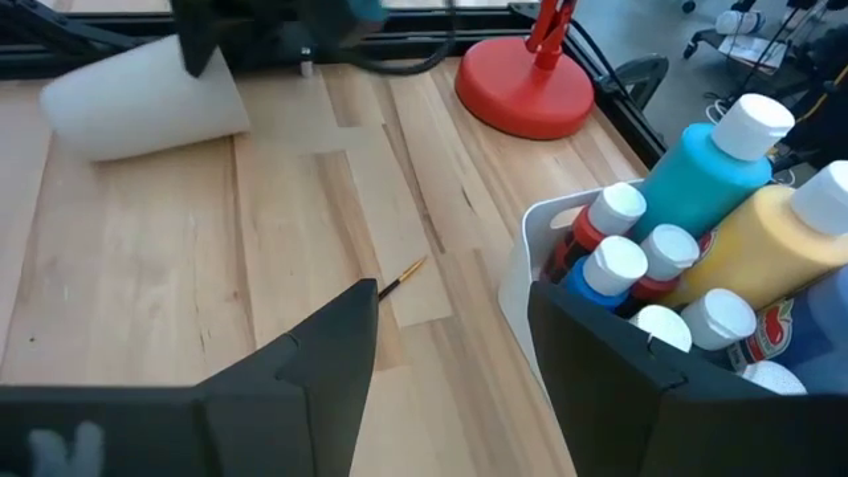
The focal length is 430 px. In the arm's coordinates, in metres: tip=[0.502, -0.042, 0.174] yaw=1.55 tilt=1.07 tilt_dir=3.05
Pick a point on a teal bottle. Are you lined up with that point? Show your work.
Teal bottle: pixel (710, 171)
Where the gripper would land if it went straight down: (397, 472)
Error right in the picture ~ 0.147 m
Error up in the picture ~ 0.116 m
Picture right, in the arm's axes = (cos(yaw), sin(yaw)) = (cos(1.55), sin(1.55)) = (0.021, 1.000)
Picture up, in the arm's axes = (-sin(yaw), cos(yaw)) = (-1.000, 0.021)
Move = error right * picture right + error up * picture up = 0.147 * (0.021, 1.000) + 0.116 * (-1.000, 0.021) = (-0.113, 0.149) m
Target = tip + move = (0.502, -0.042) + (-0.113, 0.149) = (0.389, 0.107) m
Length of the move = sqrt((-0.113)**2 + 0.149**2) = 0.187 m
Lined up (within 0.02 m)? 0.187 >= 0.02, so no
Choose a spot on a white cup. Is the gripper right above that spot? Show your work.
White cup: pixel (127, 106)
Where the gripper would land if it went straight down: (397, 472)
Error right in the picture ~ -0.212 m
Error up in the picture ~ 0.215 m
Picture right, in the arm's axes = (cos(yaw), sin(yaw)) = (cos(1.55), sin(1.55)) = (0.021, 1.000)
Picture up, in the arm's axes = (-sin(yaw), cos(yaw)) = (-1.000, 0.021)
Move = error right * picture right + error up * picture up = -0.212 * (0.021, 1.000) + 0.215 * (-1.000, 0.021) = (-0.219, -0.207) m
Target = tip + move = (0.502, -0.042) + (-0.219, -0.207) = (0.283, -0.249) m
Length of the move = sqrt((-0.219)**2 + (-0.207)**2) = 0.301 m
Lined up (within 0.02 m)? 0.301 >= 0.02, so no
